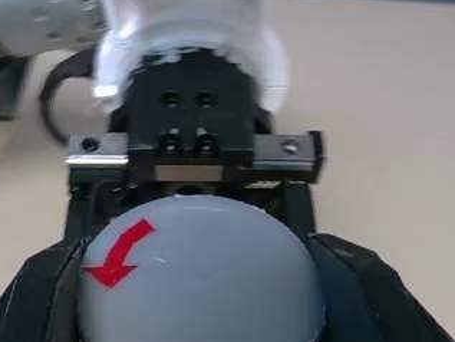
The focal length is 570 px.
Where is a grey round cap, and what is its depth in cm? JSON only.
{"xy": [200, 309], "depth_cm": 11.3}
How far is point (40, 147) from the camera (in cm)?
43.7
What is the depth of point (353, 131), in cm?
46.6
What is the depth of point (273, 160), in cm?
17.7
